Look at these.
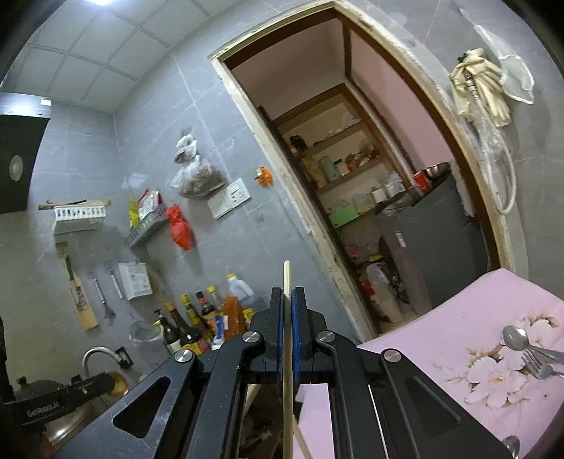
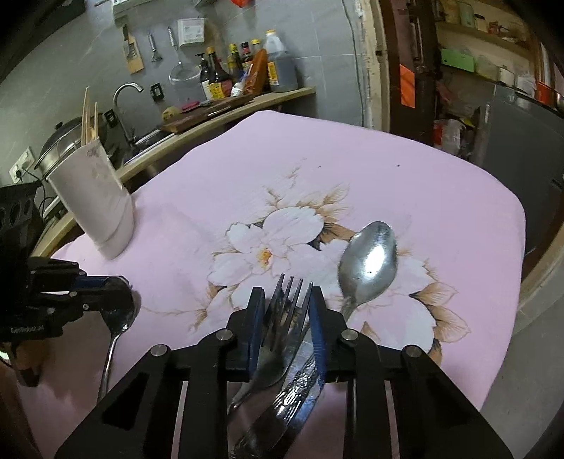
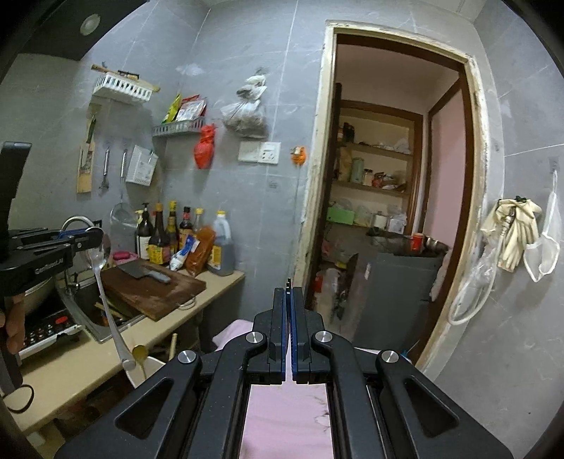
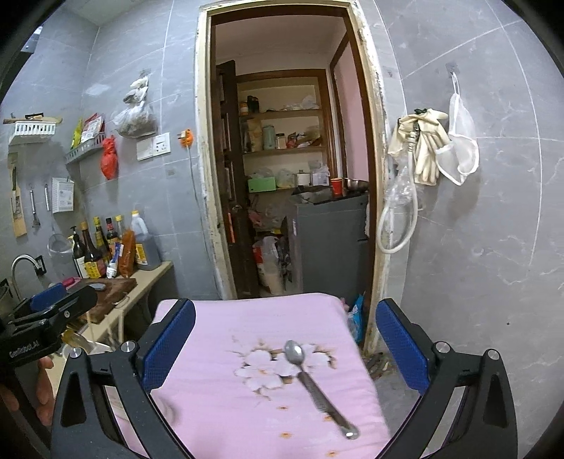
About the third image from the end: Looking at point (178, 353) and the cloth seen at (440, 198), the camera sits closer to point (178, 353).
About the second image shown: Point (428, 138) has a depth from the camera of 1031 millimetres.
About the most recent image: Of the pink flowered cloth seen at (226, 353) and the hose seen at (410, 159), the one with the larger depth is the hose.
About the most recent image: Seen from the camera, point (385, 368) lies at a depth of 929 millimetres.
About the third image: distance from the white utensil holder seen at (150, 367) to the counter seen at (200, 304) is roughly 380 millimetres
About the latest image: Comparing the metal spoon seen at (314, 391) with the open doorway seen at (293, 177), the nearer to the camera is the metal spoon.
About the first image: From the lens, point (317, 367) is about 66 millimetres away.
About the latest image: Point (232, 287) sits 947 millimetres from the camera.
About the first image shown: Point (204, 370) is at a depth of 62 millimetres.
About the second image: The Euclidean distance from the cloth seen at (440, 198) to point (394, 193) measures 46 millimetres.
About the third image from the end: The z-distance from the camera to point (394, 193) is 174 millimetres.
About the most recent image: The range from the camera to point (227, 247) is 916 millimetres.
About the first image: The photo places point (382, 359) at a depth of 61 millimetres.
